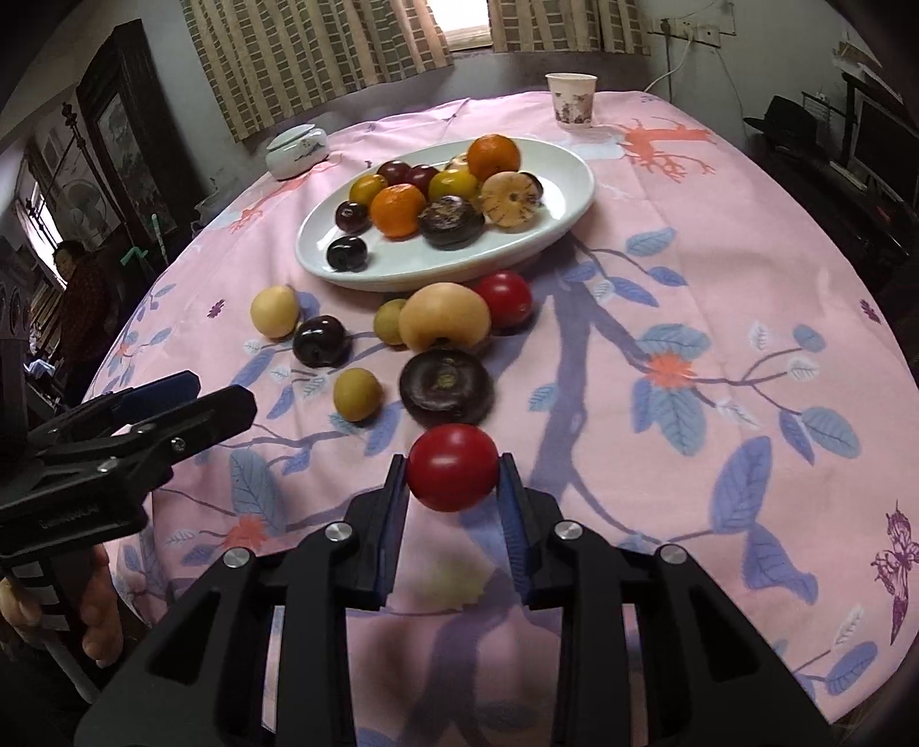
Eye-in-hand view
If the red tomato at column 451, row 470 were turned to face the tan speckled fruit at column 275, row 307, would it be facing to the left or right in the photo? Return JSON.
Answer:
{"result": "left"}
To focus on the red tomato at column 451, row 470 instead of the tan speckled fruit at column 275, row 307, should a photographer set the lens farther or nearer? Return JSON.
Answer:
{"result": "nearer"}
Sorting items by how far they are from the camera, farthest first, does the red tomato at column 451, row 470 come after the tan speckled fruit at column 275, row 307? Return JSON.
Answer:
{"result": "yes"}
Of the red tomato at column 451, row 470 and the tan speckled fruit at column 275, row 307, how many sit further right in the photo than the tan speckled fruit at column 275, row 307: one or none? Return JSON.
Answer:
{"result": "one"}
